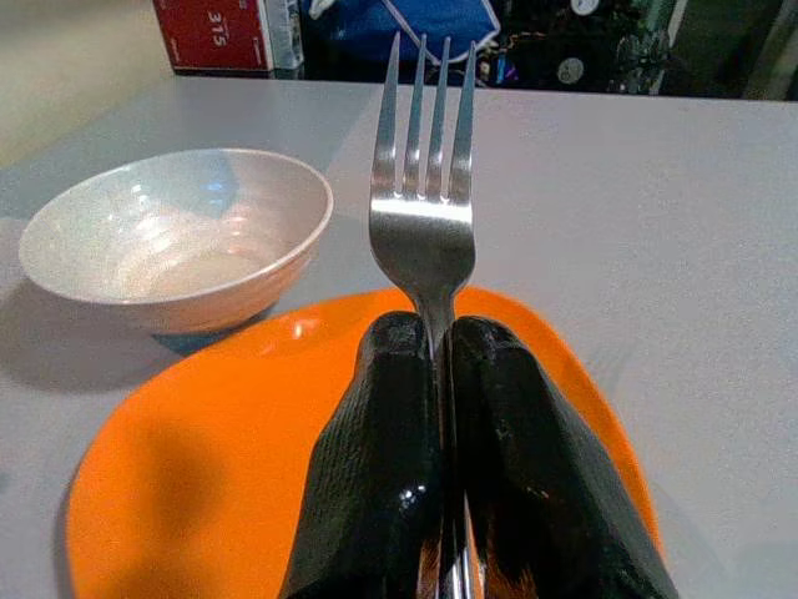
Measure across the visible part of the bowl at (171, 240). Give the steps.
Physical size ≈ 15.1 cm
Opposite edges: (21, 240), (318, 240)
Size in the image = 318 − 21 = 297 px
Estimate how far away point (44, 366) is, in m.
0.261
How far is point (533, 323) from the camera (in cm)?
26.5
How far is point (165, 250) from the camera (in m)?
0.307
